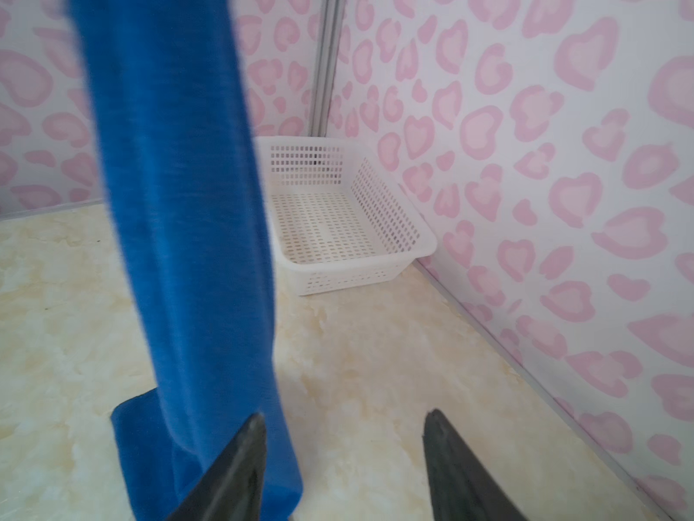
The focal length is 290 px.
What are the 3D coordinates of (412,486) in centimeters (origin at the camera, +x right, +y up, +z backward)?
(7.4, -24.3, -33.5)

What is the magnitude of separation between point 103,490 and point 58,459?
58 mm

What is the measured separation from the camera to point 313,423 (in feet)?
1.168

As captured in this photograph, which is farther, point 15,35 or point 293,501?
point 15,35

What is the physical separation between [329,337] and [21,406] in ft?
1.155

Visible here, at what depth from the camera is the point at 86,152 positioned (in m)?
0.533

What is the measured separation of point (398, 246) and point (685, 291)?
1.163ft

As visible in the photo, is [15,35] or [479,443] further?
[15,35]

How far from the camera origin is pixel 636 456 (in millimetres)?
403

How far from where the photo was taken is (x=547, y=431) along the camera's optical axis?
41.3 centimetres

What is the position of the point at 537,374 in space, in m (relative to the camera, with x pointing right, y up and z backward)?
(0.312, -0.175, -0.484)

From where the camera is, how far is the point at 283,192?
644 millimetres

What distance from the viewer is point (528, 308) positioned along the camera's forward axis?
46.6 cm

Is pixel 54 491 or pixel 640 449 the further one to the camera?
pixel 640 449

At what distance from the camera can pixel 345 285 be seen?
1.615ft

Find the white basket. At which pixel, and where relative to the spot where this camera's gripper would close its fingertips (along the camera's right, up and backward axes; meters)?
(378, 216), offset (0.067, 0.134, -0.501)

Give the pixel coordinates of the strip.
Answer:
[180,180]

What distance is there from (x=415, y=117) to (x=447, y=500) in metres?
0.564

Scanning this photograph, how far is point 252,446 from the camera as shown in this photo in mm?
80
